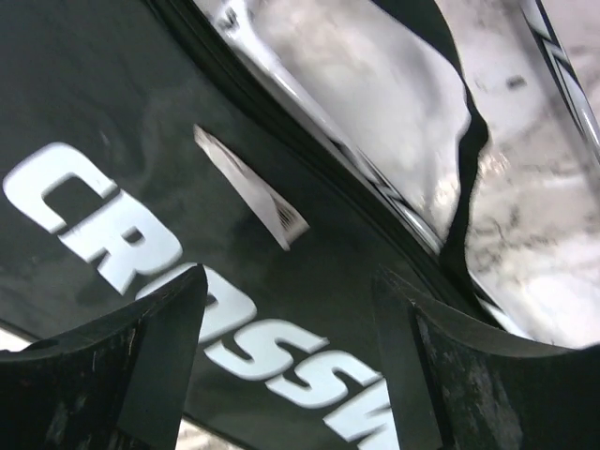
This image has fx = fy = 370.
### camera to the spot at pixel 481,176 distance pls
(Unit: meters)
0.169

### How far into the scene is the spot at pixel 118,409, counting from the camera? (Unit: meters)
0.078

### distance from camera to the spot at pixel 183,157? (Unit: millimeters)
172

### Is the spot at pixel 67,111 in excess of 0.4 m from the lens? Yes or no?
No

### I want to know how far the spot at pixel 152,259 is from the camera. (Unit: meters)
0.195

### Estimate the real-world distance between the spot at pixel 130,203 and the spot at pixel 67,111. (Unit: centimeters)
5.0

